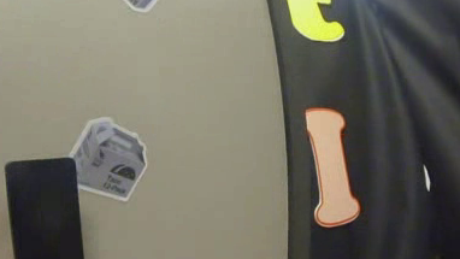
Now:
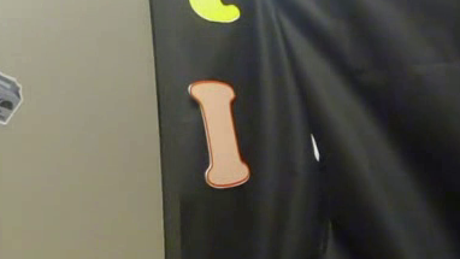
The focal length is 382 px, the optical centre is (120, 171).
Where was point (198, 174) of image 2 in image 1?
[310, 209]
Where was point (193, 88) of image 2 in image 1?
[306, 115]
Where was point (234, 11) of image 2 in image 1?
[337, 29]
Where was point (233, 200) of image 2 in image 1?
[343, 236]
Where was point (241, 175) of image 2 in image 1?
[350, 212]
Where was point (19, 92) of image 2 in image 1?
[139, 152]
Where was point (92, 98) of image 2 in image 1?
[229, 157]
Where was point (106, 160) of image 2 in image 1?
[244, 234]
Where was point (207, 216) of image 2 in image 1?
[317, 256]
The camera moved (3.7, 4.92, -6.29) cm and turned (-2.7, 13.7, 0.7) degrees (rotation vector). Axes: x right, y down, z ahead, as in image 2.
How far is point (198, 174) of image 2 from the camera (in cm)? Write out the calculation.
In image 1: (310, 209)
Lens distortion: too large to triangulate
Estimated depth ≈ 91.0 cm
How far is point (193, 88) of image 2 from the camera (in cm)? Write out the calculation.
In image 1: (306, 115)
Lens distortion: too large to triangulate
Estimated depth ≈ 93.1 cm
